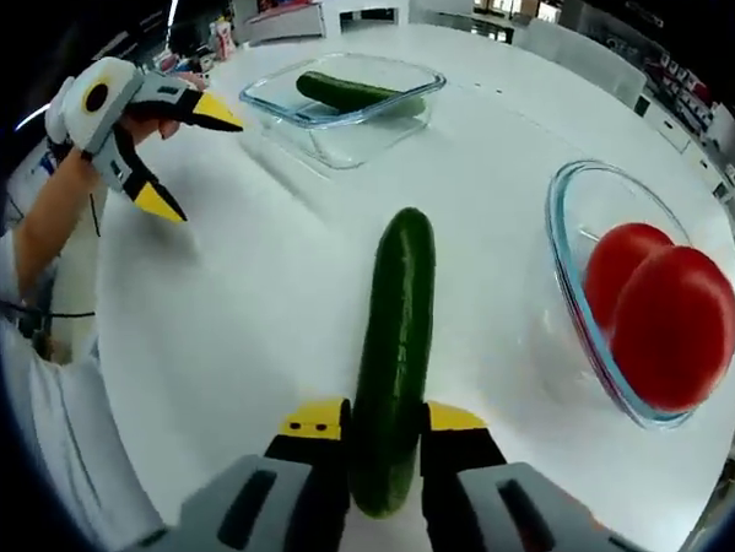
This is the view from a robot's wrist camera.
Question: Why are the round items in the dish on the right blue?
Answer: They aren't blue; they're red.

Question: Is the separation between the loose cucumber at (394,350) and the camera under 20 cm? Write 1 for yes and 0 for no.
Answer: 1

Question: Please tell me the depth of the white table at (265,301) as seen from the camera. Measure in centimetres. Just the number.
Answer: 15.6

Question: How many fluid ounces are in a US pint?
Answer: 16 fluid ounces.

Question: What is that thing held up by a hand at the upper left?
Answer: It is a grey and white hand-held gripper with yellow-tipped black jaws.

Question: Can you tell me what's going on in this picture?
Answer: A gripper is reaching around a cucumber on a white surface, with produce in glass dishes nearby and a person holding a second gripper.

